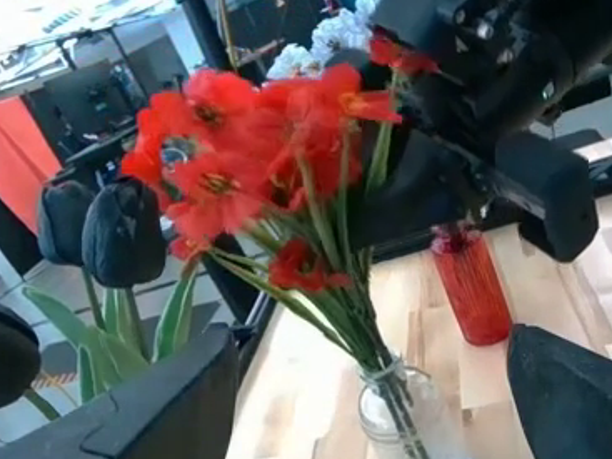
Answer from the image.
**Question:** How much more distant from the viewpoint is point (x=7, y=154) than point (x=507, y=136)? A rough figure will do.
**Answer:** 5019mm

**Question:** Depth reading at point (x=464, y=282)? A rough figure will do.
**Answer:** 463mm

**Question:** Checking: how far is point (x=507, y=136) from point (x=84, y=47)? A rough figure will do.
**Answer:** 5490mm

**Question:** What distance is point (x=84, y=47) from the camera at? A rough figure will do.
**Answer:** 5064mm

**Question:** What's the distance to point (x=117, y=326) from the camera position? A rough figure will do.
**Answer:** 237mm

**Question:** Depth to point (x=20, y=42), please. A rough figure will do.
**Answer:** 5036mm

